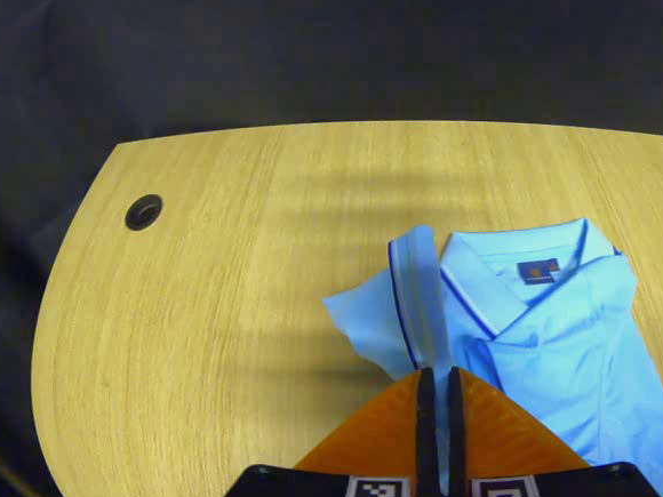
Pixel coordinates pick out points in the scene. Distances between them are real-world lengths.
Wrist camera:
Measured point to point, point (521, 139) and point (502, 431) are 17 inches apart.
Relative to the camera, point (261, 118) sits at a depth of 17 inches.
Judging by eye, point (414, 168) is 16 inches from the camera.
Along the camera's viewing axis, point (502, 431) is 4 inches out.
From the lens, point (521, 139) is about 16 inches away.
